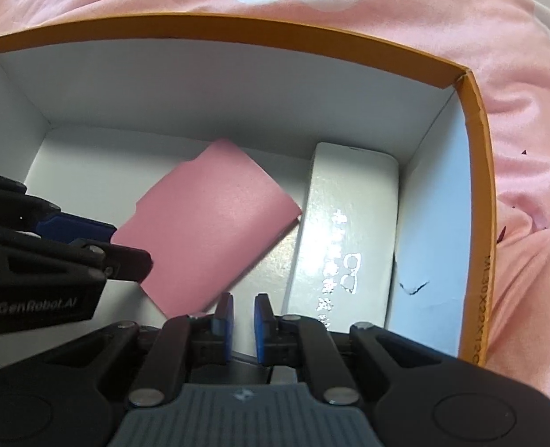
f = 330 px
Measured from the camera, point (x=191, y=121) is 7.9 inches away.
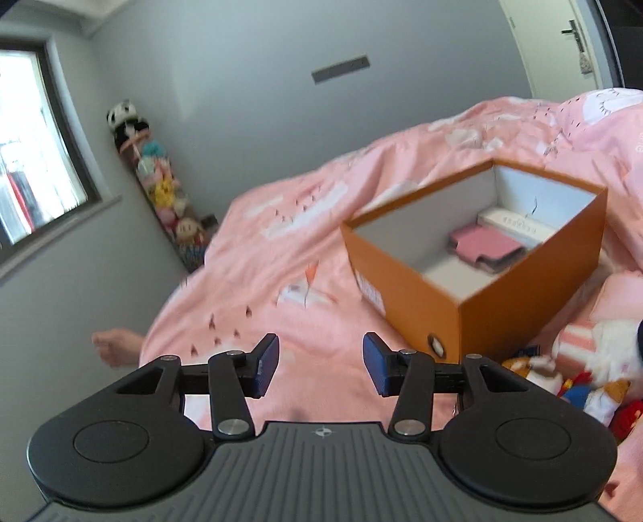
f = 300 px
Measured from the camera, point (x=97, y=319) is 44.2 inches away.
